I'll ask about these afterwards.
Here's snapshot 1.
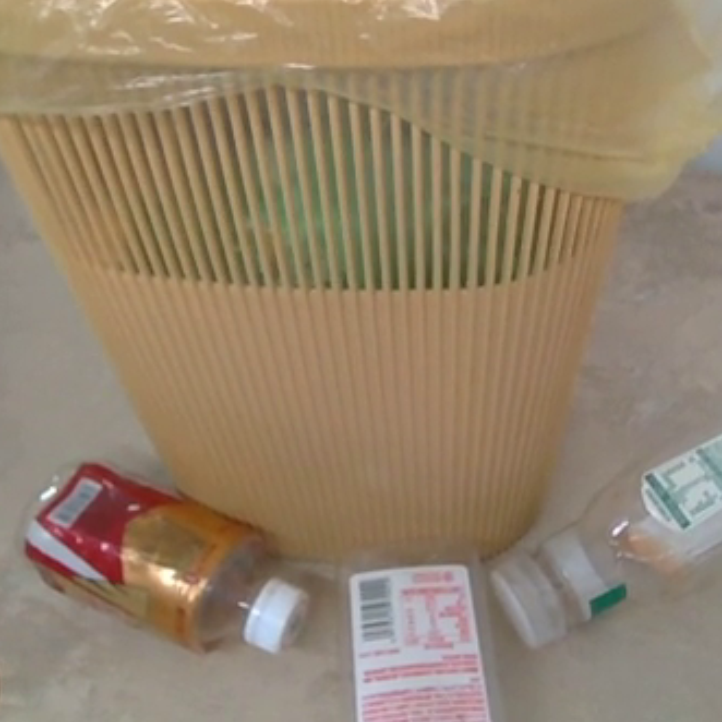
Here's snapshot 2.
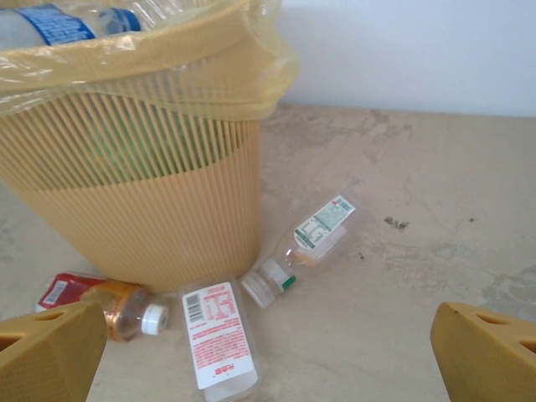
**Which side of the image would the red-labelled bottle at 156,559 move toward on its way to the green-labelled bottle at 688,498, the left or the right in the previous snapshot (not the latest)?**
Right

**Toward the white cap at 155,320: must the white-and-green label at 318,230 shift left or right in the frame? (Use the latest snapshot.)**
Left

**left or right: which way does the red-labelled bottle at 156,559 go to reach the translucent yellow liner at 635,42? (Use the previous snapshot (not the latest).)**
Right

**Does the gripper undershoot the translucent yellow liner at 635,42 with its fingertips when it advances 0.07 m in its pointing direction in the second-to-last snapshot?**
Yes

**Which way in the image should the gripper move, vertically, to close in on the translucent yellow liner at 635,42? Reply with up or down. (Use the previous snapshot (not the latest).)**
Up

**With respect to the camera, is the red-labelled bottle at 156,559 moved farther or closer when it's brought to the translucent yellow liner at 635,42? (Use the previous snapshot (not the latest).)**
Closer

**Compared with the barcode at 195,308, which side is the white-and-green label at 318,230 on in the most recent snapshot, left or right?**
Right

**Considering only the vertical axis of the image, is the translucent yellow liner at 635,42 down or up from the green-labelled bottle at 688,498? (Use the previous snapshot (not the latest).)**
Up

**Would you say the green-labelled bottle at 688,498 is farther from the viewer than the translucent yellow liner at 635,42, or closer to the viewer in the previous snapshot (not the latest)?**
Farther

